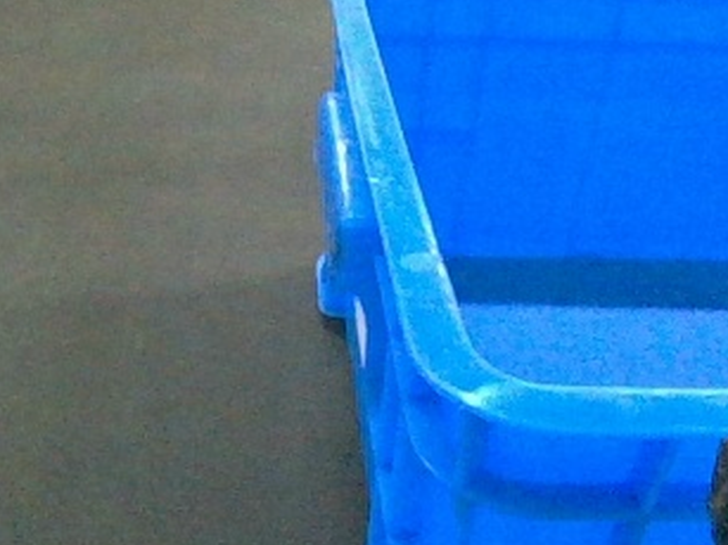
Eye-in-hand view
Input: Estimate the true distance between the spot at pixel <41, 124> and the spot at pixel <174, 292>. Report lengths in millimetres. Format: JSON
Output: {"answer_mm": 268}
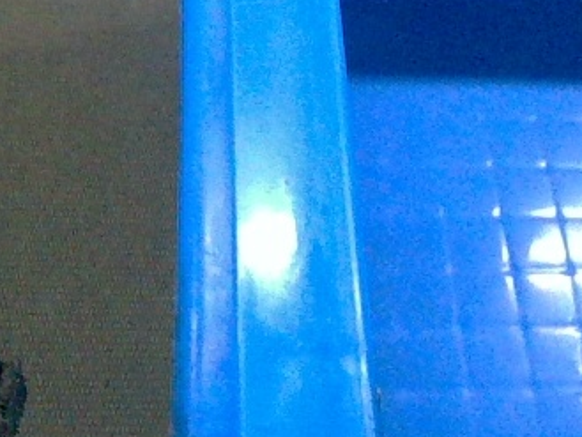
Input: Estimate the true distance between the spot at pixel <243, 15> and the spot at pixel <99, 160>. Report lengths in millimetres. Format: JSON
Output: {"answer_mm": 179}
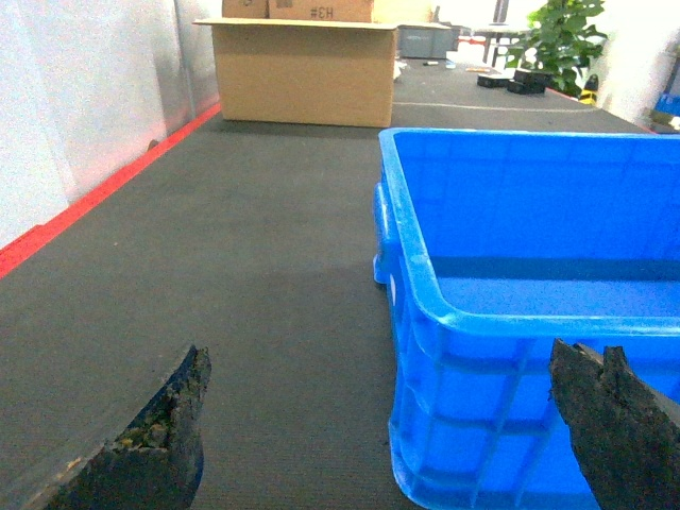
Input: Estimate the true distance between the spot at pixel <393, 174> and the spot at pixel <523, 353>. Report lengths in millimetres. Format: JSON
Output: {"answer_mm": 197}
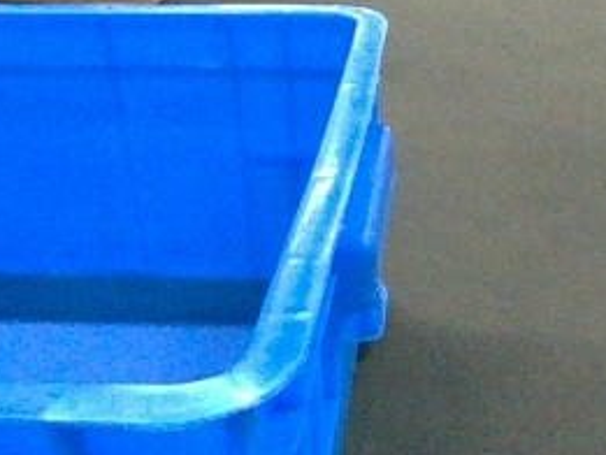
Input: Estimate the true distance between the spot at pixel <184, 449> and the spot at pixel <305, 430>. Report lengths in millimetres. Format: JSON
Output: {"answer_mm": 41}
